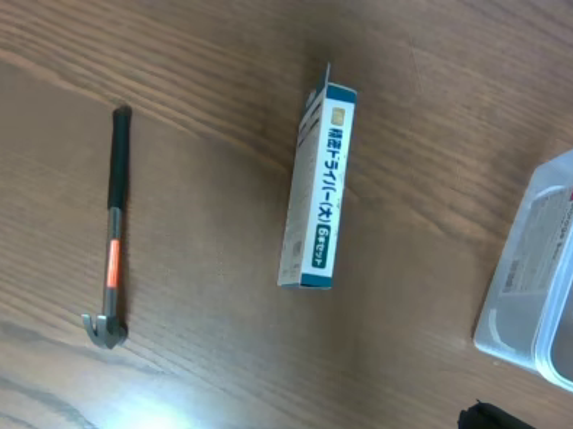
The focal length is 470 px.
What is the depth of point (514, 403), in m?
0.373
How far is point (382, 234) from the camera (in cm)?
38.0
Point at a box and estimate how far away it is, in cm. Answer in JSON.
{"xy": [325, 129], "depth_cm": 30.5}
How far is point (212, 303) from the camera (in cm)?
37.1
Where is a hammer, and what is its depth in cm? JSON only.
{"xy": [105, 332], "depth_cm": 32.5}
